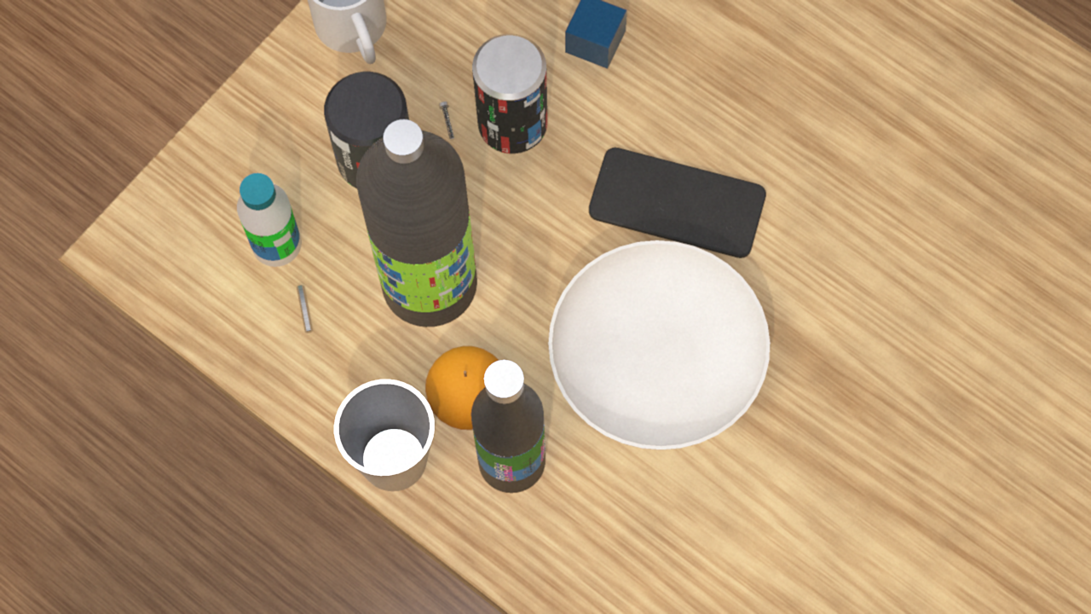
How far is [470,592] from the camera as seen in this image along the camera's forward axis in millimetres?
2568

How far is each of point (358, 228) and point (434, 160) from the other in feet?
0.962

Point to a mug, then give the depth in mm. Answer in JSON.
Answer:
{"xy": [349, 25], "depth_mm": 1861}

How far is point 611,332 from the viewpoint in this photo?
71.04 inches

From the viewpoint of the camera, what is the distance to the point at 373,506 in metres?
1.757

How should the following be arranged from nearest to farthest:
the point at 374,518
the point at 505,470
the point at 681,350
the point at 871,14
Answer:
1. the point at 505,470
2. the point at 681,350
3. the point at 871,14
4. the point at 374,518

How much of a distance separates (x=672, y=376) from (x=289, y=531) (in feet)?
3.123

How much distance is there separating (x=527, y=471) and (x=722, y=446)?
0.186 metres

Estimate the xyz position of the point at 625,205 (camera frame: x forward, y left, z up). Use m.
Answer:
(1.844, -0.074, 0.094)

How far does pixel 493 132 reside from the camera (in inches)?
72.24

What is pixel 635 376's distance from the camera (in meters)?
1.791

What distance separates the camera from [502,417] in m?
1.595

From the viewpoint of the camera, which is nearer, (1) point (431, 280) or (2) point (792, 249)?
(1) point (431, 280)

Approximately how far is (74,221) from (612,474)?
124.7cm

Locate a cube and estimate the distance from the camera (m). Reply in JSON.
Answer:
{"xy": [596, 31], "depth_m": 1.866}

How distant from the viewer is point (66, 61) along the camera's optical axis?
284.0 centimetres

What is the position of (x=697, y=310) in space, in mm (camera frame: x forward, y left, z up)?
(1807, -138, -3)

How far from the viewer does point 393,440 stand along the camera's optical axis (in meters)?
1.772

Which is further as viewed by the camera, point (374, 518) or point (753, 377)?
point (374, 518)
